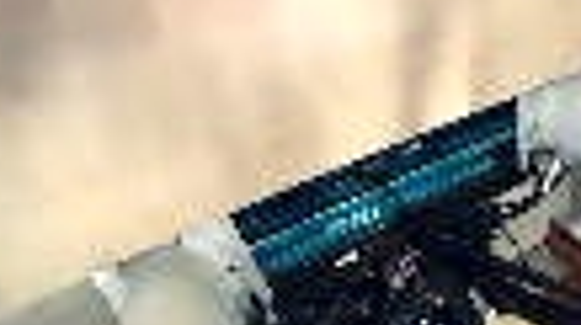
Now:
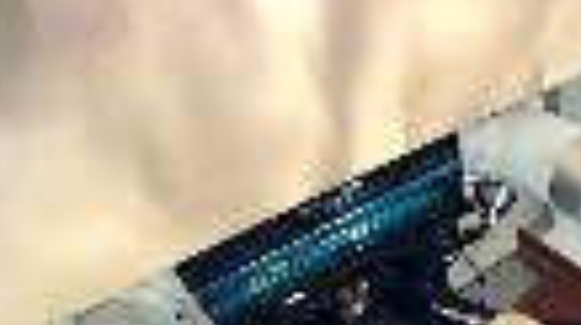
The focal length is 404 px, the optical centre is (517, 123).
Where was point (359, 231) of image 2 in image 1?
[413, 194]
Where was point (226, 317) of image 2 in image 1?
[273, 273]
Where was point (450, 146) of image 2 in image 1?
[506, 112]
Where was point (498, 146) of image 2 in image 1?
[555, 113]
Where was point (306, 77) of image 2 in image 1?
[384, 25]
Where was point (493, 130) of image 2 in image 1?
[551, 97]
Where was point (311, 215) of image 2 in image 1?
[364, 176]
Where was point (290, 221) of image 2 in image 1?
[342, 179]
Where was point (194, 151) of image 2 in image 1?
[268, 91]
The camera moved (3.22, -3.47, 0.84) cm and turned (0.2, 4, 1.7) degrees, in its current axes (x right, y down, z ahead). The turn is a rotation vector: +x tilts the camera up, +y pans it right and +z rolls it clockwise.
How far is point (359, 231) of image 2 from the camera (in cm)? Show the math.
Same point in image 1: (413, 194)
Lens distortion: too large to triangulate
Depth ≈ 41.5 cm
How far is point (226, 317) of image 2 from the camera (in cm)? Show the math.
Same point in image 1: (273, 273)
Lens distortion: too large to triangulate
Depth ≈ 32.7 cm
